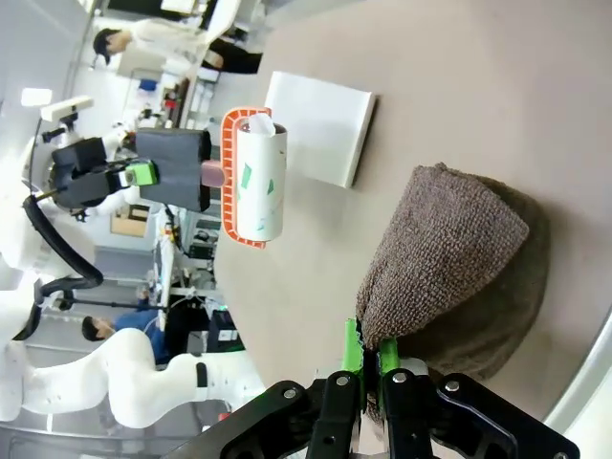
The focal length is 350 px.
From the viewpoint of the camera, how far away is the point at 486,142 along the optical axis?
22.2cm

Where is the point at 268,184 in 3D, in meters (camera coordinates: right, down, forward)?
(-0.026, -0.045, 0.281)

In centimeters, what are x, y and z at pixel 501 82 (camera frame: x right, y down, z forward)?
(14.7, -11.5, 20.9)

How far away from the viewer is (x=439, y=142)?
0.263 m

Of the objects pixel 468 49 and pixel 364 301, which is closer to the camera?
pixel 364 301

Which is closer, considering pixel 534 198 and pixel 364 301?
pixel 364 301

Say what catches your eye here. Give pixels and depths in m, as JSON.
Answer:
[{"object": "stand", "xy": [319, 129], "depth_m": 0.345}, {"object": "roller", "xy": [255, 181], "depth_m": 0.278}, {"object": "brown cloth", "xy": [450, 249], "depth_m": 0.115}]

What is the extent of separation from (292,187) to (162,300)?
1.991 m

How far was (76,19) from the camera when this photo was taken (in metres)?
3.306

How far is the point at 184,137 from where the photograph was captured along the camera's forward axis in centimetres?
29.9

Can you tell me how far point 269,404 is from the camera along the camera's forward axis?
0.090 meters

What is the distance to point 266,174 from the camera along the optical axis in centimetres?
27.6

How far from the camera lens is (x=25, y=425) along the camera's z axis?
196.7 cm

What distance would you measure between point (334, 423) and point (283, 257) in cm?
41.3

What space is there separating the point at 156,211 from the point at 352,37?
256.9 centimetres

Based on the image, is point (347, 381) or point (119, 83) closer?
point (347, 381)

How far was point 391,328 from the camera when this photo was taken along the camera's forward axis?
0.385 ft

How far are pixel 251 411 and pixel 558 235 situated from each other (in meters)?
0.194
